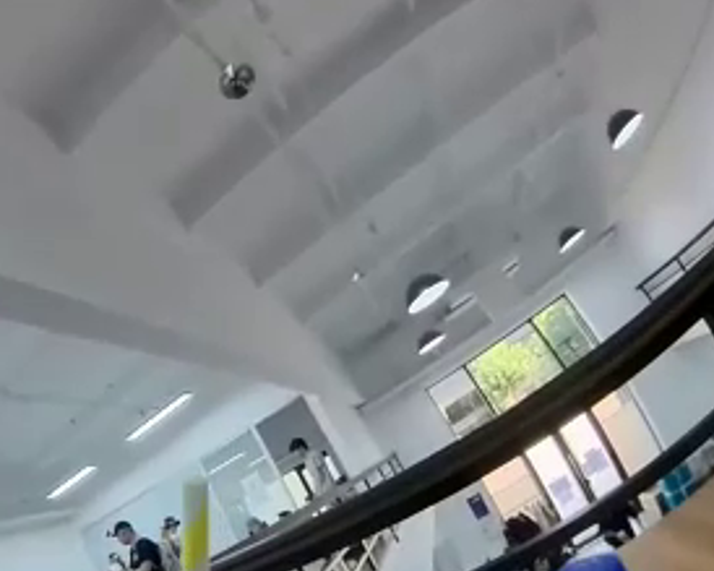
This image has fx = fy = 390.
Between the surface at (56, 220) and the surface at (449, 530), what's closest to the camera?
The surface at (56, 220)
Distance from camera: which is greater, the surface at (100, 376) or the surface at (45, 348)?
The surface at (100, 376)
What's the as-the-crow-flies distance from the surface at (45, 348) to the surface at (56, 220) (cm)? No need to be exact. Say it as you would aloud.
Two hundred fifty-one centimetres
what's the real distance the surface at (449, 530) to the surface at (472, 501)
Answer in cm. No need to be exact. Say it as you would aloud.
Seventy centimetres
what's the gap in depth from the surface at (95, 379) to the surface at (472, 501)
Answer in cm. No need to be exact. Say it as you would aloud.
Three hundred eleven centimetres
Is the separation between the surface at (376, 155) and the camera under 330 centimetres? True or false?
False
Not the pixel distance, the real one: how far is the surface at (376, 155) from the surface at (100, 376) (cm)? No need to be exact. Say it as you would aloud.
Four hundred twenty-three centimetres
